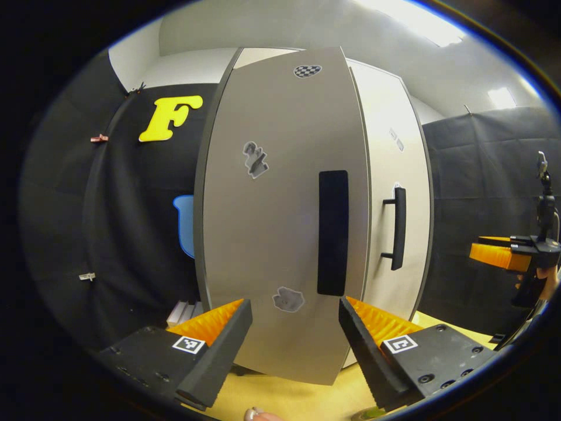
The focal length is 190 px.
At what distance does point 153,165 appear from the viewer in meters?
0.681

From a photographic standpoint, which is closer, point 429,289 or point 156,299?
point 156,299

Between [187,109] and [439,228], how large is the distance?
1.670 meters

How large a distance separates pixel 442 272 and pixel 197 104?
1.836 m

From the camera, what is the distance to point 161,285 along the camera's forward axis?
2.240ft

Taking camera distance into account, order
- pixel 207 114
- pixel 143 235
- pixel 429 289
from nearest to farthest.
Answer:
pixel 143 235
pixel 207 114
pixel 429 289

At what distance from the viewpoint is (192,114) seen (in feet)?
2.433

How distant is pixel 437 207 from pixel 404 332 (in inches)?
49.67

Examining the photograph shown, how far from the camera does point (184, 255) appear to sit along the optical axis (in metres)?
0.739

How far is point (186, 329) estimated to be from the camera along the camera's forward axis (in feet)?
0.284

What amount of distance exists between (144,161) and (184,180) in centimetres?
23.6

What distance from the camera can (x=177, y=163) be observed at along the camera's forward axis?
2.387ft

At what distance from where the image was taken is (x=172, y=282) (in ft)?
2.319

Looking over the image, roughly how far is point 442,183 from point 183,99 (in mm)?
1615

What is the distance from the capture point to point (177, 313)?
17.21 inches

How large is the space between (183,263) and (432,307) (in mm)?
1587

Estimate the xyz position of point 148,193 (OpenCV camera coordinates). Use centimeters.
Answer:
(-58.5, -8.8, 67.6)

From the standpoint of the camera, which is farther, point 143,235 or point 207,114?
point 207,114

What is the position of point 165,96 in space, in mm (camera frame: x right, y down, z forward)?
(-631, -681, 670)

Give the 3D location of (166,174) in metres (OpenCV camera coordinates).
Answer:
(-0.513, -0.181, 0.710)

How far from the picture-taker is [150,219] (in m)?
0.679

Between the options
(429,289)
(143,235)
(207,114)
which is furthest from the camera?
(429,289)

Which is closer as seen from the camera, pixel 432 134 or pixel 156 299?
pixel 156 299
